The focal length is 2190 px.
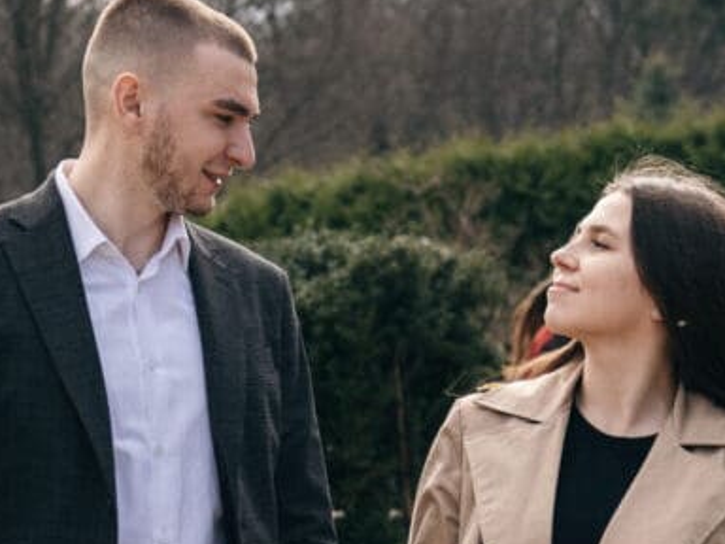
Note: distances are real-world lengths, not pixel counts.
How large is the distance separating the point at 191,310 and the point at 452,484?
64 cm

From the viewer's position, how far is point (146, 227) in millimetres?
4192

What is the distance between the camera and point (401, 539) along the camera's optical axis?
13805mm

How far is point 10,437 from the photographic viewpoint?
3962 mm

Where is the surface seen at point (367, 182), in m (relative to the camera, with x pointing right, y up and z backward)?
(0.05, 0.91, -22.17)

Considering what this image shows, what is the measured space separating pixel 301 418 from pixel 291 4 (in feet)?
105

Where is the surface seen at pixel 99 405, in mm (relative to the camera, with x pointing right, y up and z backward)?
(-478, -242, -3958)

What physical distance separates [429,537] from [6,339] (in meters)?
0.94

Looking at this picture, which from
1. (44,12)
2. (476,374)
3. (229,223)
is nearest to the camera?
(476,374)

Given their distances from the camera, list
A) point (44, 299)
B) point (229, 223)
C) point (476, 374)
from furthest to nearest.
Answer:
point (229, 223)
point (476, 374)
point (44, 299)

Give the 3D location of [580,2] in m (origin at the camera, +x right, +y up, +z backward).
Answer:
(3.74, 4.62, -37.76)

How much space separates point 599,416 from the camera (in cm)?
439

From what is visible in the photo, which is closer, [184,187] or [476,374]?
[184,187]

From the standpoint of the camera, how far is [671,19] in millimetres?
36853

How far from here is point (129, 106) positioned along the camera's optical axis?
13.6ft

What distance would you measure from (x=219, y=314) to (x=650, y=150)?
16.7 metres

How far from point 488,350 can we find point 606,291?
11.1 metres

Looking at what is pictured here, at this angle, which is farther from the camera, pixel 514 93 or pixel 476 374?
pixel 514 93

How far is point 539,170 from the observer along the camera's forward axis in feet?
70.1

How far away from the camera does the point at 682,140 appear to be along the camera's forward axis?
20.9m

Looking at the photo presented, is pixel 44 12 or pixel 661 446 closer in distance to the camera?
pixel 661 446

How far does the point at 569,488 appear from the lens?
427 centimetres

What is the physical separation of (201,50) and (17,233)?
0.49 meters
